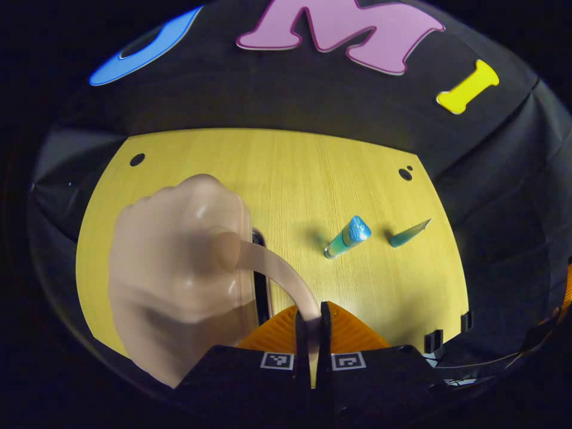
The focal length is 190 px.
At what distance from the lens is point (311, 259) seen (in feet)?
1.191

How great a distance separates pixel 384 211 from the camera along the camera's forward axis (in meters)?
0.445

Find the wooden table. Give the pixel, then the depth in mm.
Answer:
(315,179), 464 mm

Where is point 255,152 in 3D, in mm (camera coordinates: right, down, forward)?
(-83, -186, 478)

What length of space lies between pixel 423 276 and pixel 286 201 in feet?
1.327

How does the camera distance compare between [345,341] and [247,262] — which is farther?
[247,262]

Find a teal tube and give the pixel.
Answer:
[409, 233]

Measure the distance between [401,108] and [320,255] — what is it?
486 mm

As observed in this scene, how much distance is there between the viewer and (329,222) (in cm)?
40.9

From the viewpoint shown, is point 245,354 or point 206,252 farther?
point 206,252

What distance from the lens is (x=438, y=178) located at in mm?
673

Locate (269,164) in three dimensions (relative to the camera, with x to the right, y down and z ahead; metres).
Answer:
(-0.045, -0.143, 0.466)

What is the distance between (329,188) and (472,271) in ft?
2.437

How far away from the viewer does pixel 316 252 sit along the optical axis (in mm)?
371

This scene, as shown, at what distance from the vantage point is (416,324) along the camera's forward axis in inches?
11.77

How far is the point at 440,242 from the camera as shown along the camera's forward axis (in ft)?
1.390

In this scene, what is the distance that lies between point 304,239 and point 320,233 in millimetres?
39

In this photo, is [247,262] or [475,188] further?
[475,188]

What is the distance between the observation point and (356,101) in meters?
0.374

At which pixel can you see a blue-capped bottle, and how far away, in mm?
(346, 238), 275 mm
